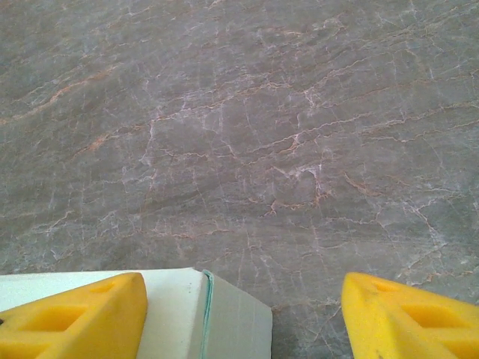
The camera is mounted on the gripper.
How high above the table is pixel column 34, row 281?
10.3 cm
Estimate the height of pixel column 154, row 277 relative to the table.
10.3 cm
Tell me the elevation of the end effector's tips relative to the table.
10.1 cm
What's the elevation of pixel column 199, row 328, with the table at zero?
10.2 cm
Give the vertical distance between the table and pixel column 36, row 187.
0.0 cm
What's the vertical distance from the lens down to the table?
19.7 cm
